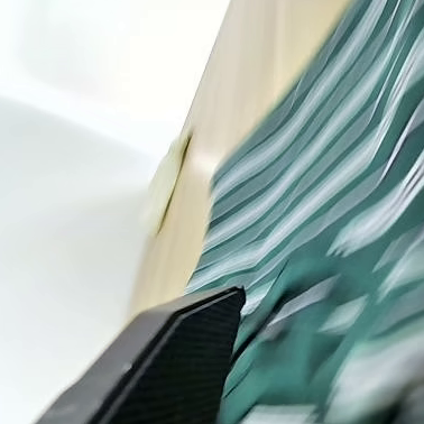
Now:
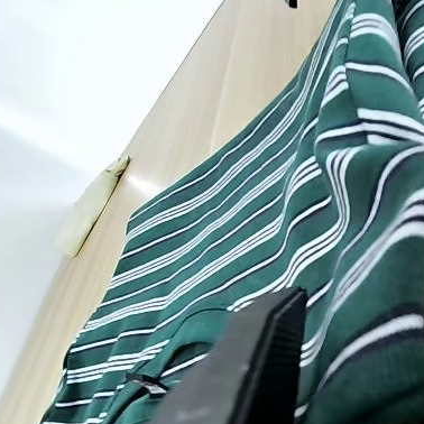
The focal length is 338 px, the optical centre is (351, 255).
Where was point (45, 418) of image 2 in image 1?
hidden
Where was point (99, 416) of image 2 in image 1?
hidden
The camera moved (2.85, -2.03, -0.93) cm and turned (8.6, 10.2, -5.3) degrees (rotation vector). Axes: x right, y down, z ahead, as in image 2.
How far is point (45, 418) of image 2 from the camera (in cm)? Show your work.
In image 1: hidden, so can't triangulate
Estimated depth ≈ 26.7 cm
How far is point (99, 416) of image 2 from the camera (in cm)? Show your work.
In image 1: hidden, so can't triangulate
Estimated depth ≈ 22.6 cm
